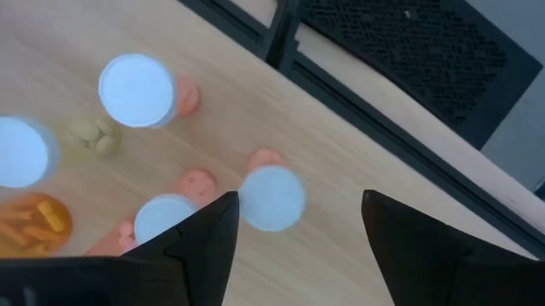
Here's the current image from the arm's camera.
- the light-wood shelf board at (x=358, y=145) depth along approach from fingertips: 6.9 centimeters
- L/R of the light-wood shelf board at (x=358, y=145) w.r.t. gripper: Right
